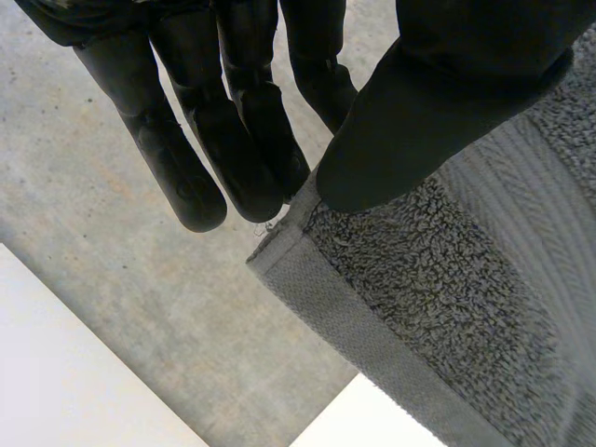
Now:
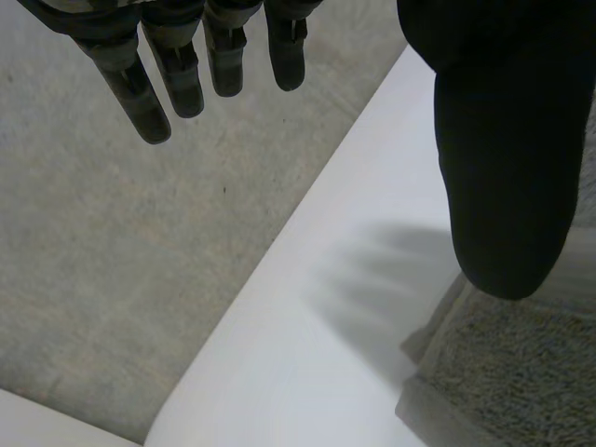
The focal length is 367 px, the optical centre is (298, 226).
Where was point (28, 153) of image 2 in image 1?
[234, 273]
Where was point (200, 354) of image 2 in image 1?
[307, 431]
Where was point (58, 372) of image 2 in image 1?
[214, 419]
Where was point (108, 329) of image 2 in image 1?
[251, 396]
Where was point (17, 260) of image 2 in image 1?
[211, 338]
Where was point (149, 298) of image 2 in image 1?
[281, 381]
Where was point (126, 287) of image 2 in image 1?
[269, 370]
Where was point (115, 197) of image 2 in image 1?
[276, 309]
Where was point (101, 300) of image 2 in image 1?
[251, 375]
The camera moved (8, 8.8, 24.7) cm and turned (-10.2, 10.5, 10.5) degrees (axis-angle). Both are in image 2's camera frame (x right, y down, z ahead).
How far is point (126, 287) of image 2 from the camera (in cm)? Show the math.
Match in image 1: (269, 370)
Lens distortion: small
Without the rotation = (269, 370) rotated by (10.2, -10.5, -10.5) degrees = (224, 310)
Parallax in x = 224 - 126 = 98 px
Pixels from centre = 224 - 298 = -74 px
Depth = (focal length * move right - pixels from centre * move ahead) / parallax = (367 * 8 - (-74) * 24.7) / 98 = (2936 - (-1827.8)) / 98 = 4763.8 / 98 = 48.6 cm
